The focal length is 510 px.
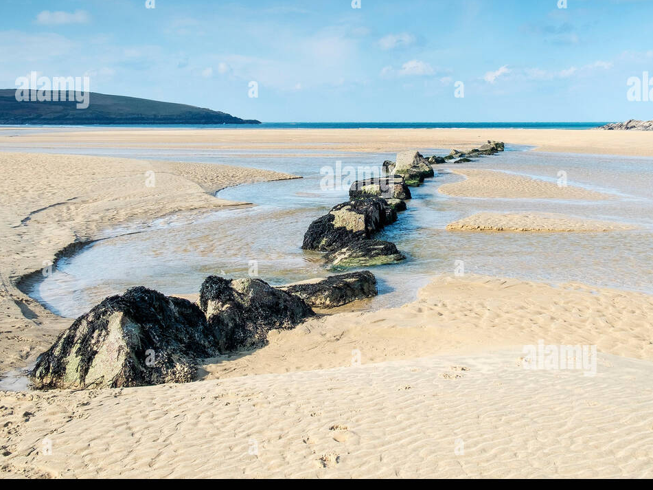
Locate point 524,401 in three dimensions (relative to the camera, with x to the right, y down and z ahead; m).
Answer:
(2.17, 1.70, 5.63)

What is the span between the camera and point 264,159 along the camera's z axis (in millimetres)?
41850

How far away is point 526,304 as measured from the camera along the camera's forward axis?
9727 mm

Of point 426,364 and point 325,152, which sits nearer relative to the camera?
point 426,364

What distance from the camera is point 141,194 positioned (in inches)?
887

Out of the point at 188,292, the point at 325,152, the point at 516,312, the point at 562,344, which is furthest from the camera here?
the point at 325,152

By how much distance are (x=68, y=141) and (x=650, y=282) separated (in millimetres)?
63465

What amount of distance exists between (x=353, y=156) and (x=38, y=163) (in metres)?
24.6

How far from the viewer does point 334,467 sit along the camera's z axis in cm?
435

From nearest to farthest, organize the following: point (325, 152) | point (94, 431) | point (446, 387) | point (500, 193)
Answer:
point (94, 431), point (446, 387), point (500, 193), point (325, 152)

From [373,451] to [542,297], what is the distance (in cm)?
676

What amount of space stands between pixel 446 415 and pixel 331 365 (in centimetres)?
257

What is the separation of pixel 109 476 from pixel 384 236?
12.6 m

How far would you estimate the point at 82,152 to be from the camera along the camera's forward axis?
44529mm

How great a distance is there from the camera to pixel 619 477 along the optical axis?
4.10m

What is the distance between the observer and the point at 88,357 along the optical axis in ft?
22.8

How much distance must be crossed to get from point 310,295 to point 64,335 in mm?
4417

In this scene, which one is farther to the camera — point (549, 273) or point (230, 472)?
point (549, 273)

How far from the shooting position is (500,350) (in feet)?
25.3

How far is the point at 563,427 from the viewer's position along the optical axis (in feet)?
16.2

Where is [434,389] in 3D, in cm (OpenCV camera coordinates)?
(127, 168, 607)

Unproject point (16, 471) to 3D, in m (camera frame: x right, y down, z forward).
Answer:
(-2.47, 1.80, 4.41)
